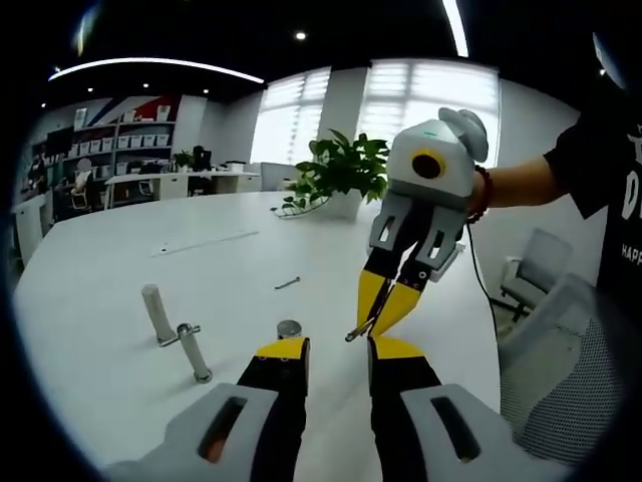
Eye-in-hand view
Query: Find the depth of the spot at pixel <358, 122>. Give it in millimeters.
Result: 2504 mm from the camera.
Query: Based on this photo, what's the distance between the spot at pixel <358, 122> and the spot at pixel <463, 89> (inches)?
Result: Around 58.5 in, point to point.
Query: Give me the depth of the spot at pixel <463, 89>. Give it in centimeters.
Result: Approximately 163.2 cm.
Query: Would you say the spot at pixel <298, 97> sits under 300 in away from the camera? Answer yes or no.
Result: yes
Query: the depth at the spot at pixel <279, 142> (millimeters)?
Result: 3577 mm or so.
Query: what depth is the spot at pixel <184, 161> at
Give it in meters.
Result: Approximately 2.426 m.
